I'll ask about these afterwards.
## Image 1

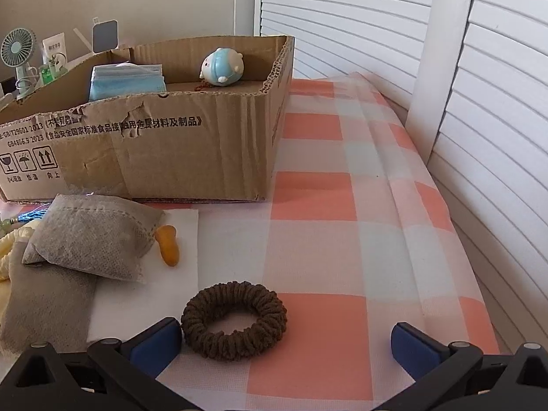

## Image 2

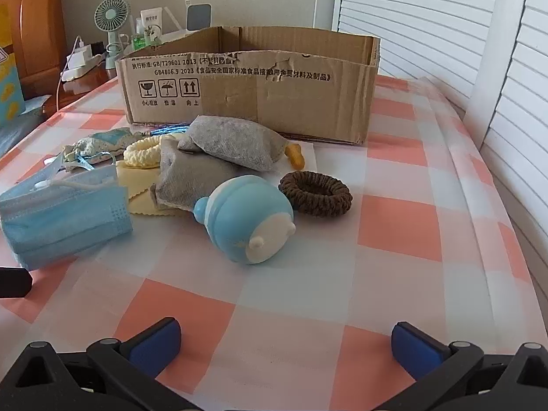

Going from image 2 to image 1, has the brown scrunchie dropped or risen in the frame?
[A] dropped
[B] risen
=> A
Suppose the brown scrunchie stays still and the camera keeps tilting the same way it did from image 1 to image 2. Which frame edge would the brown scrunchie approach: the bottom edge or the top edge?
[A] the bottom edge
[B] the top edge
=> B
